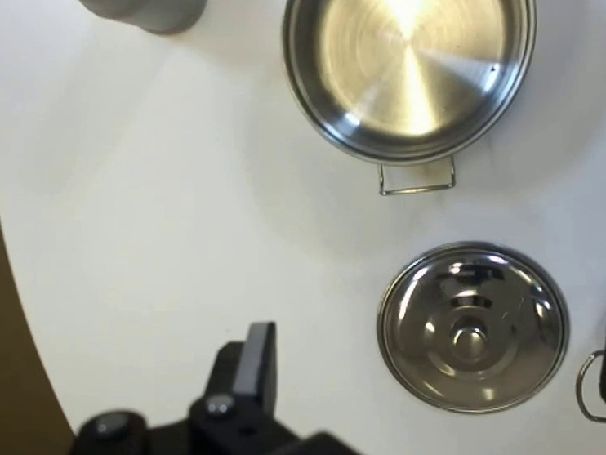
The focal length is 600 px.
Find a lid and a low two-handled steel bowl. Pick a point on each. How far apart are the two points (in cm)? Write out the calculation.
Lid: pixel (471, 310), depth ≈ 29.7 cm
Low two-handled steel bowl: pixel (406, 52), depth ≈ 25.2 cm
Difference across the image ≈ 11.7 cm
Depth difference = 29.7 - 25.2 = 4.5 cm
Distance = √(difference across the image² + depth difference²) = √(11.7² + 4.5²) = 12.5 cm
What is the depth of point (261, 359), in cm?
13.5
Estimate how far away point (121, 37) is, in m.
0.304
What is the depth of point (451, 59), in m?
0.247
